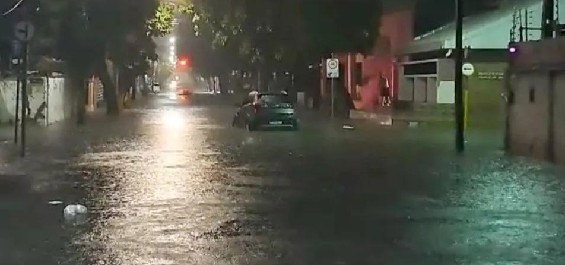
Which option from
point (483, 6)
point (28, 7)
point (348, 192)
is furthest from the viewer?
point (483, 6)

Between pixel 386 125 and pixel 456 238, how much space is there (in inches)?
1104

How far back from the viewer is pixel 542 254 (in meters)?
10.2

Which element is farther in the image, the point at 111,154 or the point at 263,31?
the point at 263,31

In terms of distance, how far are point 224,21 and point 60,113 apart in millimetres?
18219

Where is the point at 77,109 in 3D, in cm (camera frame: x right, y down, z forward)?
(-826, -92, 4149)

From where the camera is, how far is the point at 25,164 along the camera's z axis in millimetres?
21013

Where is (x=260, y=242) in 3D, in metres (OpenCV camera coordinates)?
(-0.24, 1.17, 10.99)

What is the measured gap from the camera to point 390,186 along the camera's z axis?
16877 millimetres

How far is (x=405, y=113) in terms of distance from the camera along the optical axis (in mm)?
44534

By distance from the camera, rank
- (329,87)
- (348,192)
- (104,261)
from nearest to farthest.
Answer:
(104,261) < (348,192) < (329,87)

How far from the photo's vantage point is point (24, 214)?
43.8 feet

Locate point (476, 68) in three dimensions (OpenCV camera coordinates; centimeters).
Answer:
(775, -257, 4110)

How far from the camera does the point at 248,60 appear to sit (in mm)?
66620

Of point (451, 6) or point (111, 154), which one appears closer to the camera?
point (111, 154)

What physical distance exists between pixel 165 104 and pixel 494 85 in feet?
124

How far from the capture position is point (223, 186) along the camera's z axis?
1673 cm

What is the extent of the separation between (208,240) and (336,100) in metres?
41.1

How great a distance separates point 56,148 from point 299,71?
109 feet

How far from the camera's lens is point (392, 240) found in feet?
36.7

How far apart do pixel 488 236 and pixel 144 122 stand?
3328cm

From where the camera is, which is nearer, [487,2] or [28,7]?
[28,7]

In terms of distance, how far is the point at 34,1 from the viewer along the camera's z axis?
3154cm
